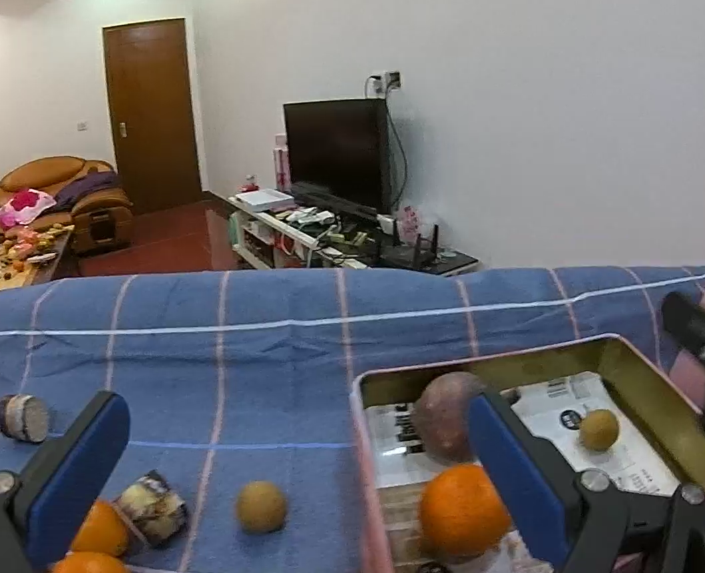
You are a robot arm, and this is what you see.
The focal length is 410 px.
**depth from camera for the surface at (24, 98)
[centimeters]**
268.2 centimeters

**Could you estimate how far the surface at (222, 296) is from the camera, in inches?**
11.6 inches

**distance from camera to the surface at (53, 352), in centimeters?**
26.8 centimeters

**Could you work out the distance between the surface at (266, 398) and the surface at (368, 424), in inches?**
2.8 inches

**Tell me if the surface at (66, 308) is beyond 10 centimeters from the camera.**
yes

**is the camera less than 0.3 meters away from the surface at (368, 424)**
yes

